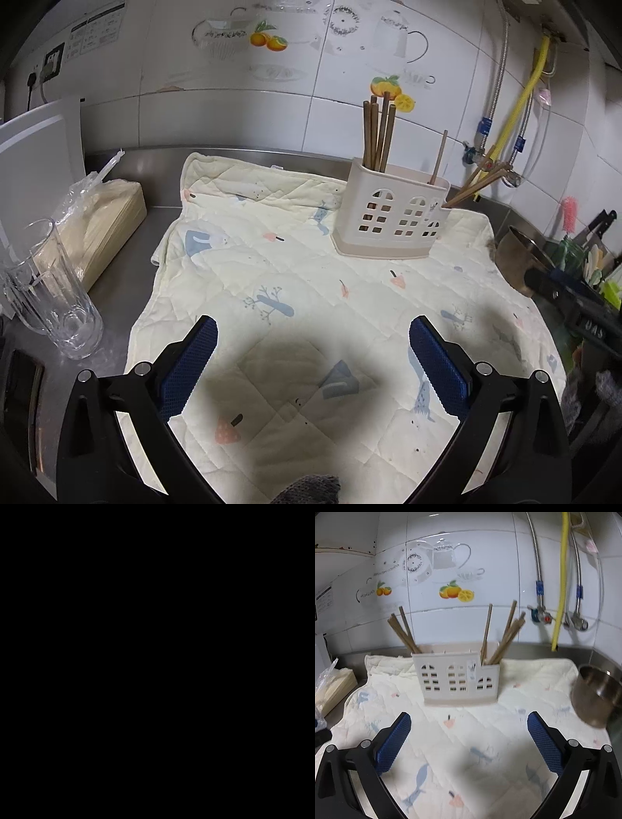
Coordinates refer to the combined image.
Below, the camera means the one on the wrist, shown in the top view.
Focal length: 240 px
| nearer item, the point at 171,383 vs the quilted mat at 272,271 | The point at 171,383 |
| distance from camera to the point at 460,152 | 45.0 centimeters |
| the point at 373,153 distance to camera | 27.5 centimeters |
| measured distance the quilted mat at 272,271 to the point at 353,168 | 18.6 centimeters |
| the point at 373,153 → the point at 375,338 length | 22.5 centimeters |
| camera distance the point at 295,153 minus the point at 353,168 | 7.3 centimeters |
| measured distance the point at 171,383 to the point at 375,72 | 48.7 centimeters |
